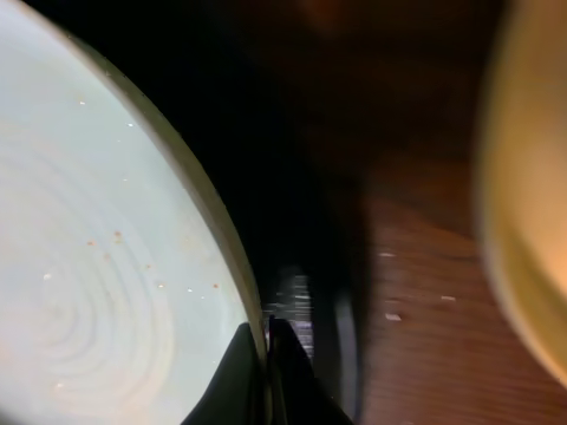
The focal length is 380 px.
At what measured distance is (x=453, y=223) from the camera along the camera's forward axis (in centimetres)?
11.1

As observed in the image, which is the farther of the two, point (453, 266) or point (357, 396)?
point (357, 396)

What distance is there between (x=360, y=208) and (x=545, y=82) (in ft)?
0.170

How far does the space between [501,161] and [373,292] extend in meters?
0.051

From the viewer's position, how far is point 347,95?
0.101 metres

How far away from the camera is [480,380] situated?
0.131 meters

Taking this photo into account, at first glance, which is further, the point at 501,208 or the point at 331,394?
the point at 331,394

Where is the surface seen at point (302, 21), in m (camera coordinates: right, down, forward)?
(0.005, -0.047, 0.095)

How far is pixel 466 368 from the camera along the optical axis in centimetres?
13.0

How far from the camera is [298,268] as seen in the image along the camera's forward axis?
0.401ft

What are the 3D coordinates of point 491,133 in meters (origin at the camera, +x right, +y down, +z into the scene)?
(0.052, -0.020, 0.100)

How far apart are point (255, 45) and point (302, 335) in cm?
9.3

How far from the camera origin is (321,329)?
130mm

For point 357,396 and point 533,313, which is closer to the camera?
point 533,313

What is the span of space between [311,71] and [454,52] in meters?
0.034

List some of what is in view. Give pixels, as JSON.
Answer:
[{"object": "plate", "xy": [57, 260]}]

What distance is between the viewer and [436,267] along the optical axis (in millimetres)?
117

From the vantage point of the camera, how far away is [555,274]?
4.29 inches
